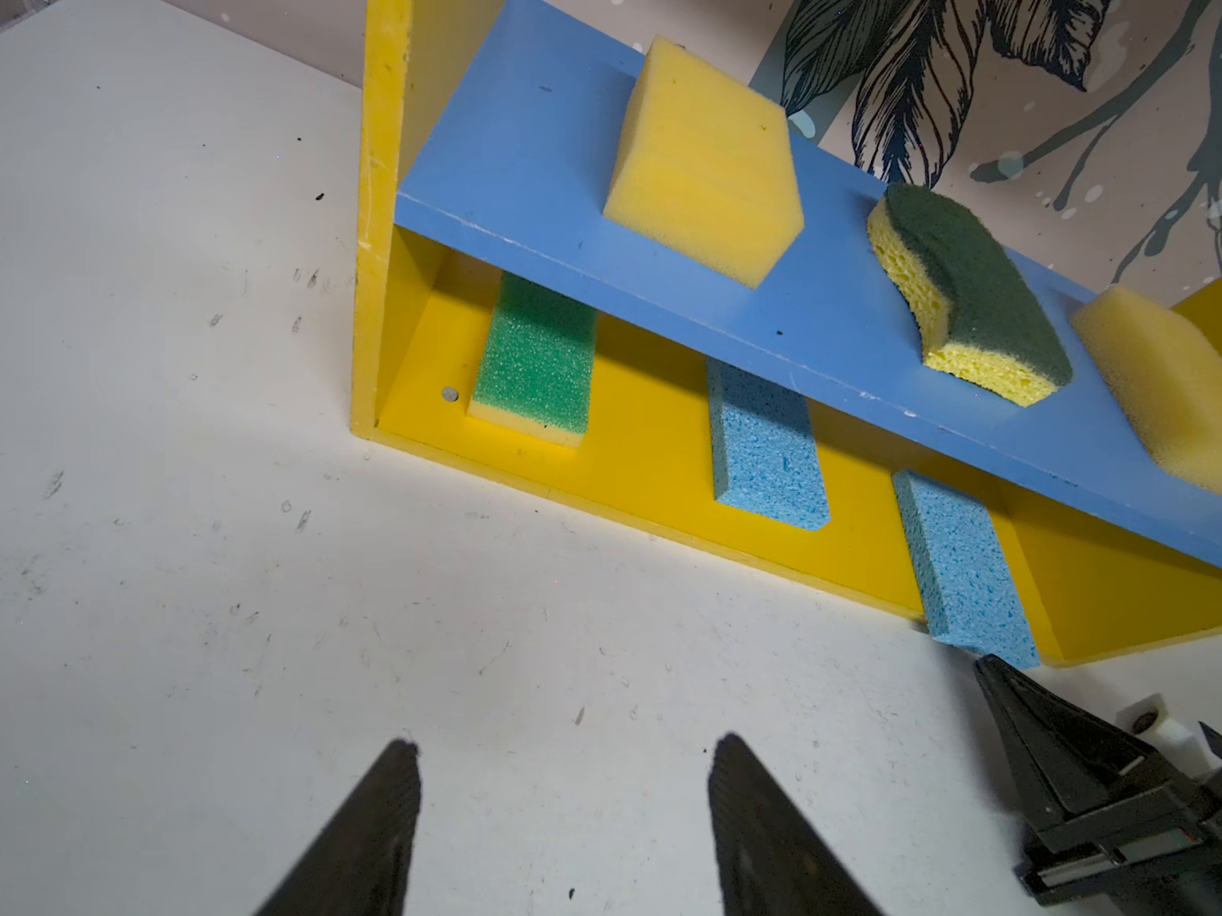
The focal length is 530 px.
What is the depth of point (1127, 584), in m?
0.352
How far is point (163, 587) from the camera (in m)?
0.221
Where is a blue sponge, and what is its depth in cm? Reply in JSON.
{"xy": [765, 466], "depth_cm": 34.0}
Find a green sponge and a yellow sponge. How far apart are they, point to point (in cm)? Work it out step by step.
Green sponge: at (531, 395), depth ≈ 29.7 cm
Yellow sponge: at (703, 193), depth ≈ 18.9 cm
Gap in the image plane ≈ 8.8 cm
Depth gap = 29.7 - 18.9 = 10.8 cm
Straight-line distance = sqrt(gap in the image plane^2 + depth gap^2) = sqrt(8.8^2 + 10.8^2) = 13.9 cm
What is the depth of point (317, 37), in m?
0.452
